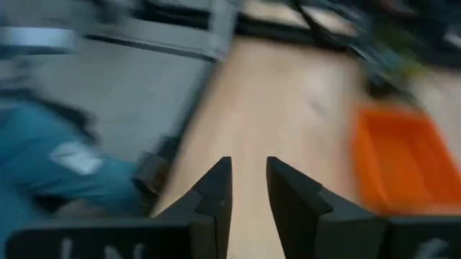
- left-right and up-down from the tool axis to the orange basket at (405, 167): Right: 27.1 cm, then down: 13.2 cm.
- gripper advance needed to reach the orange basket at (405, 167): 23.2 cm.
